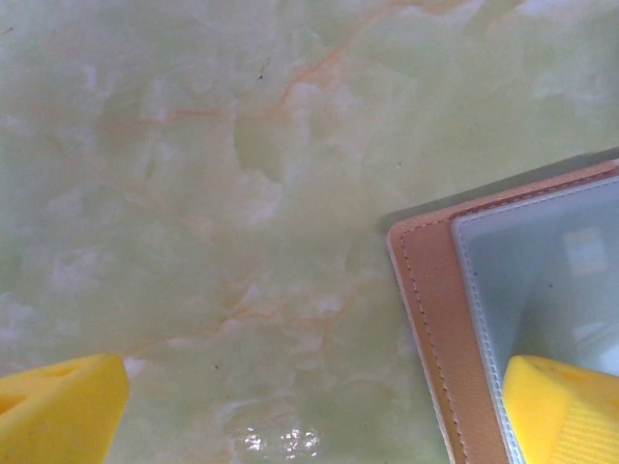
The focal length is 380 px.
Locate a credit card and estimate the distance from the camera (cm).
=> No credit card in this image.
